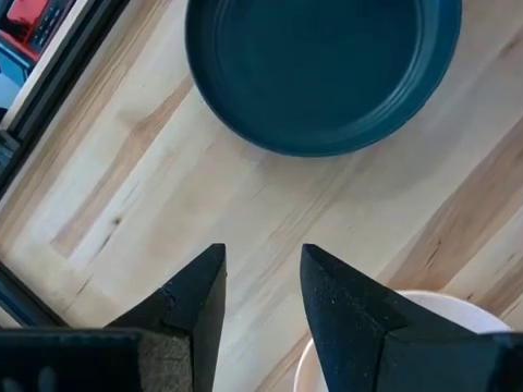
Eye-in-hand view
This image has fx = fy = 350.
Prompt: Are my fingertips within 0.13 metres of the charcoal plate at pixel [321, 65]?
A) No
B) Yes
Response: A

